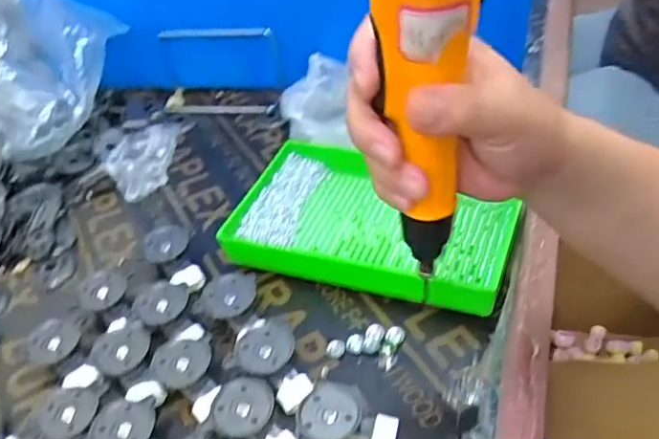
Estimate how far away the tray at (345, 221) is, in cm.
52.1
